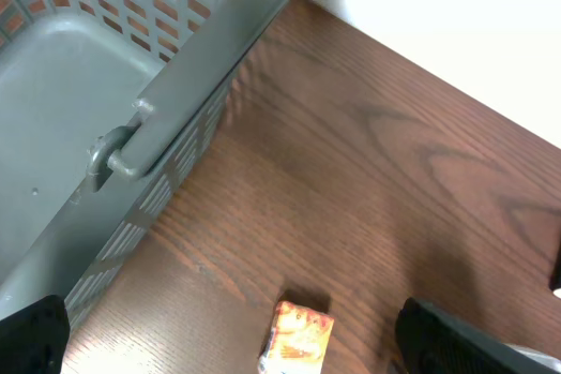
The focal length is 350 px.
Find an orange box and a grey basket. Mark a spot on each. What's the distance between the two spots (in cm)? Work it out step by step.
Orange box: pixel (292, 358), depth ≈ 32.2 cm
Grey basket: pixel (24, 208), depth ≈ 35.7 cm
Difference across the image ≈ 30.5 cm
Depth difference = 35.7 − 32.2 = 3.5 cm
Total distance = √(difference across the image² + depth difference²) = √(30.5² + 3.5²) = 30.7 cm
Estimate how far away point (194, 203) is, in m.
0.38
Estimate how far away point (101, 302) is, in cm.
35.1
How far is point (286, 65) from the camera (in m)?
0.42
